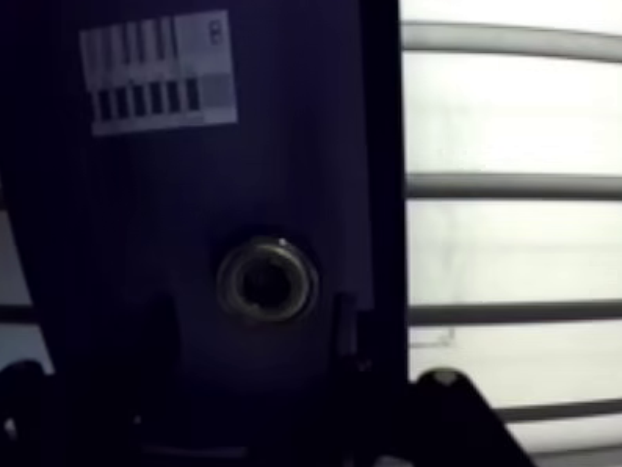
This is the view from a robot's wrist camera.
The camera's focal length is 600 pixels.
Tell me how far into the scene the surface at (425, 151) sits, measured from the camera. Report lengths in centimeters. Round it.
19 cm
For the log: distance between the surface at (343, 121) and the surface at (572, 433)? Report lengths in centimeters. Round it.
17 cm
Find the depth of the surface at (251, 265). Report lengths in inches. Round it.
8 in
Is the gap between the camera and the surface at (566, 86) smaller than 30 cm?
Yes
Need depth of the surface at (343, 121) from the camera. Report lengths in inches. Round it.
7 in
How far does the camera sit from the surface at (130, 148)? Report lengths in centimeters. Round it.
19 cm
